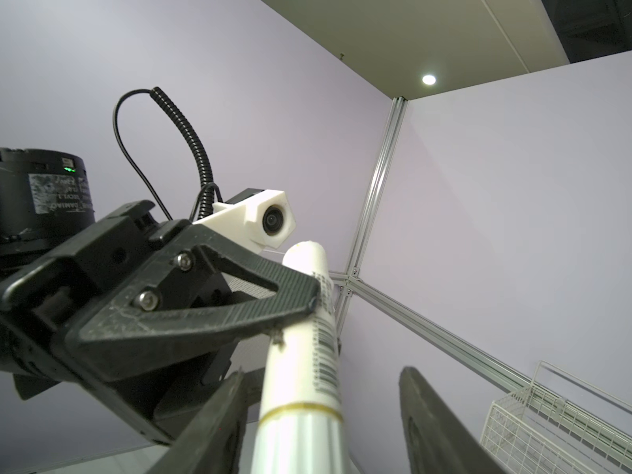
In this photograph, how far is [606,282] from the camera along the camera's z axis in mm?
398

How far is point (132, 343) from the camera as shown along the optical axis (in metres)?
0.091

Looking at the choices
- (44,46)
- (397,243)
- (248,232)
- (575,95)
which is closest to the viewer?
(248,232)

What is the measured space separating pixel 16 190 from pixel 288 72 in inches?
24.02

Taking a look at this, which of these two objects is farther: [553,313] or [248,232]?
[553,313]

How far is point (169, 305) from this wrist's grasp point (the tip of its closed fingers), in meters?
0.069

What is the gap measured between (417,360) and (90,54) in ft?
2.839

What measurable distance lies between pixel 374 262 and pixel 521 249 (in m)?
0.380

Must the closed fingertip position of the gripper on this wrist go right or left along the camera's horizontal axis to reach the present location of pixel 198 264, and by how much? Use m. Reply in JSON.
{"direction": "left", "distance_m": 0.058}

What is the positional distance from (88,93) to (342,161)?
561 millimetres

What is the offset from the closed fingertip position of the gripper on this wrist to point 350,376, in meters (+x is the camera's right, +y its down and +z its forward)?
(0.102, 0.342, 0.709)

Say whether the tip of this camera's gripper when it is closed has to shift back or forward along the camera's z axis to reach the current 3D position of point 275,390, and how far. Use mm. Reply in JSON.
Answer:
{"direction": "back", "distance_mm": 20}

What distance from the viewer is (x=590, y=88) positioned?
445mm

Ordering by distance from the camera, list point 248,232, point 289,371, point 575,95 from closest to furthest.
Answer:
point 289,371, point 248,232, point 575,95

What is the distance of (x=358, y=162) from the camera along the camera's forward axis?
79.4 cm

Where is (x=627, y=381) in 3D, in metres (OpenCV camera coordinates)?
(0.439, 0.189, 0.367)

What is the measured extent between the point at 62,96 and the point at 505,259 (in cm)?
84.2

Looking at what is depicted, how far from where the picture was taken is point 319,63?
670 millimetres

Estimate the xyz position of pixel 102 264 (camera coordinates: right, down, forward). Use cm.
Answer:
(-8.6, 1.0, 11.0)

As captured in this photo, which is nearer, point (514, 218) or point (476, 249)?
point (514, 218)

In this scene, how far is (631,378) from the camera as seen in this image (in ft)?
1.193

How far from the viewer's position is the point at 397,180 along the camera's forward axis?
783 millimetres

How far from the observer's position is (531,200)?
0.494m

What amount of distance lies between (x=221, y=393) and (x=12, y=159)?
165 millimetres

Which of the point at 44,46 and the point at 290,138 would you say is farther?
the point at 290,138

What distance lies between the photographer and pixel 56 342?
9.8cm

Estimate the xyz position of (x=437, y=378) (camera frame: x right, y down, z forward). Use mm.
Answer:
(271, 292, 589)
